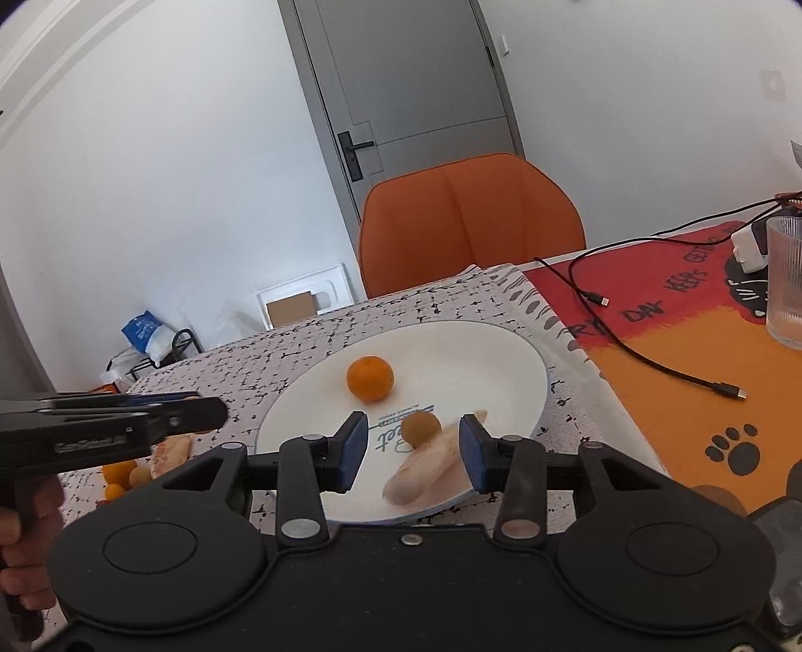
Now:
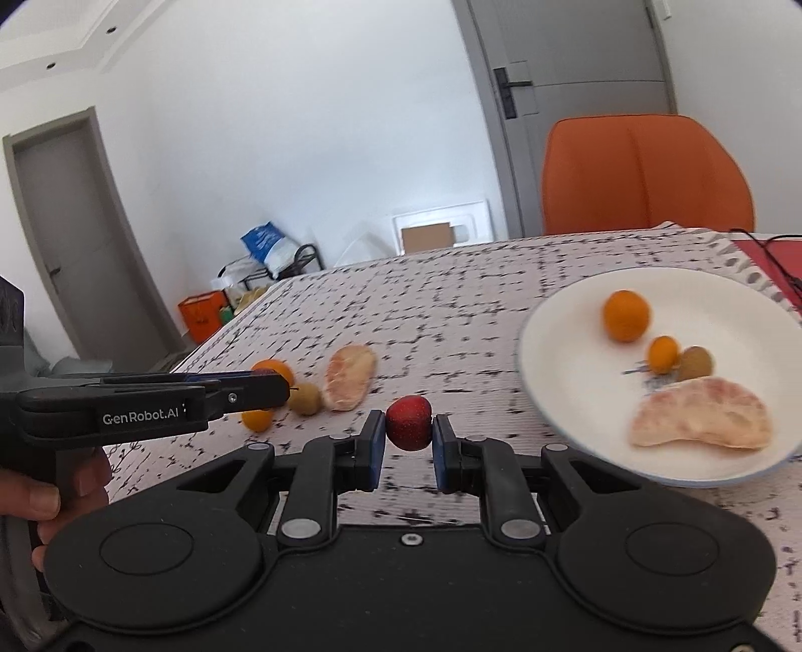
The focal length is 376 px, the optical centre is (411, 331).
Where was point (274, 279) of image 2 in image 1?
[157, 367]
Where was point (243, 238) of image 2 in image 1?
[124, 330]
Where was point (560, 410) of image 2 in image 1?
hidden
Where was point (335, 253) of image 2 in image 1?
[209, 335]
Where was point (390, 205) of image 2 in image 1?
[252, 280]
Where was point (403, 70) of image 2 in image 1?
[254, 146]
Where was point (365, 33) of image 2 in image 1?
[219, 111]
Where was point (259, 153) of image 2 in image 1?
[130, 241]
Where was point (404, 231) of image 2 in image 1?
[269, 305]
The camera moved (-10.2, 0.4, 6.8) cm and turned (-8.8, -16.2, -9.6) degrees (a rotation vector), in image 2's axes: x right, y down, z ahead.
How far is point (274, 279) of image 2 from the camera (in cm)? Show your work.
In image 1: (157, 367)
Lens distortion: too large to triangulate
Depth ≈ 193.4 cm
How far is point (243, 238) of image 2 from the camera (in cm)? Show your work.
In image 1: (124, 330)
Lens distortion: too large to triangulate
Depth ≈ 179.6 cm
